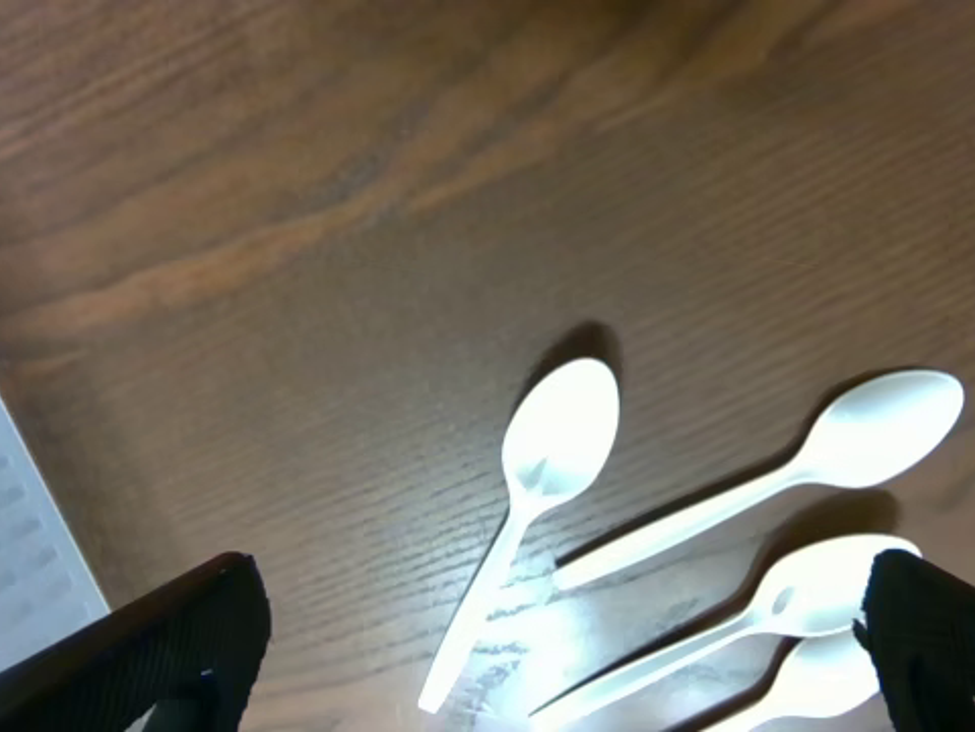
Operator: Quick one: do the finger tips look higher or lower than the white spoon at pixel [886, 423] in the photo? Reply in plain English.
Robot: In the photo, the finger tips appear lower than the white spoon at pixel [886, 423].
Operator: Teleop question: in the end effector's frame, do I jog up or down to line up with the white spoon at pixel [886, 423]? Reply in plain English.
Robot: In the gripper's own frame, pointing straight at the white spoon at pixel [886, 423] requires the gripper to move down.
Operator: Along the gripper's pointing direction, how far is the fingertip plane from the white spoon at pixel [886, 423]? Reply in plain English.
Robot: Moving straight along its axis, the tool tip reaches the level of the white spoon at pixel [886, 423] after 14.1 centimetres.
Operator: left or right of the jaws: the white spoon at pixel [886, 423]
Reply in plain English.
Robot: Measured against the claw, the white spoon at pixel [886, 423] lies right.
